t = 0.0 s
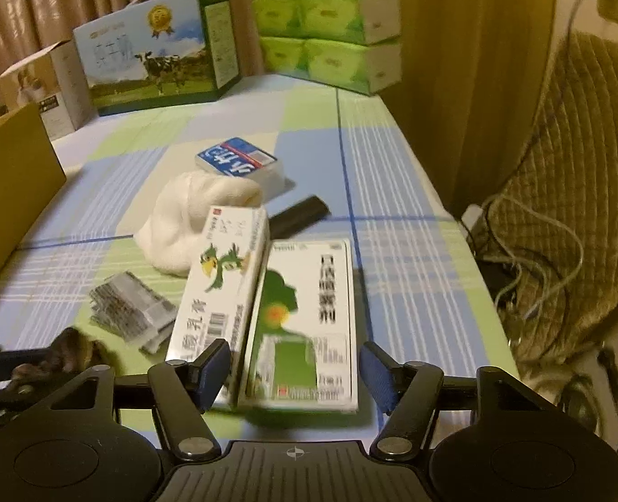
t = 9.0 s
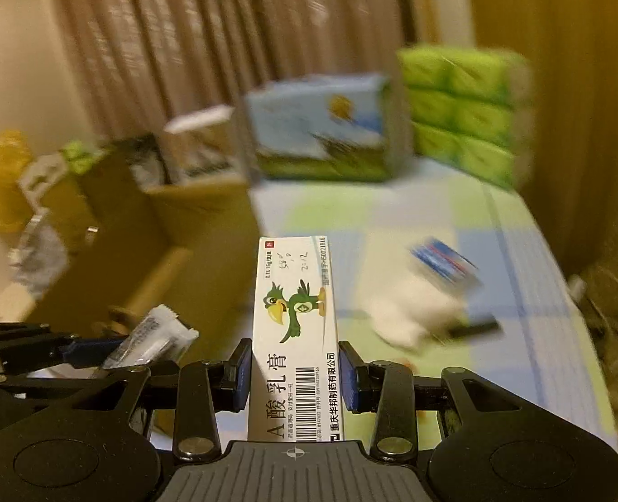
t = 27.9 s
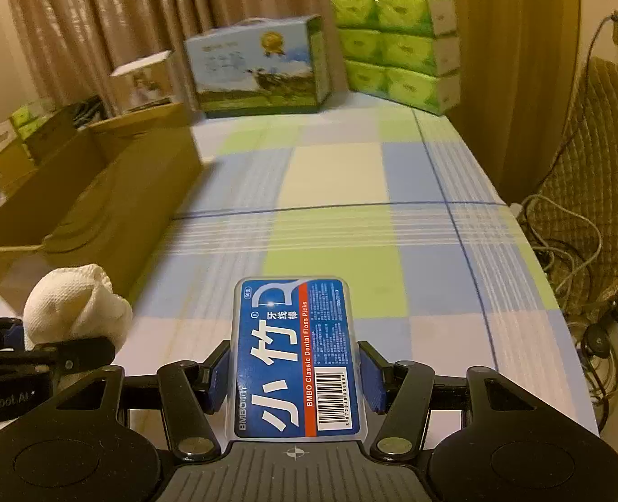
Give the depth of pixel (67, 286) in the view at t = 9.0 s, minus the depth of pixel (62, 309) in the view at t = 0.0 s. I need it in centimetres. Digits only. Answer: 16.5
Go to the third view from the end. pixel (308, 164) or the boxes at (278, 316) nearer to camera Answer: boxes at (278, 316)
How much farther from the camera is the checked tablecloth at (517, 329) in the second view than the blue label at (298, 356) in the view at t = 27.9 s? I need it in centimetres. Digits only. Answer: 22.1
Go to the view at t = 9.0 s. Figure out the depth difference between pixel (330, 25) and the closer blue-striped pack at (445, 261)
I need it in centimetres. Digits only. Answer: 80.0
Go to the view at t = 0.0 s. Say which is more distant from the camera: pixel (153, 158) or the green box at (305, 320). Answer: pixel (153, 158)
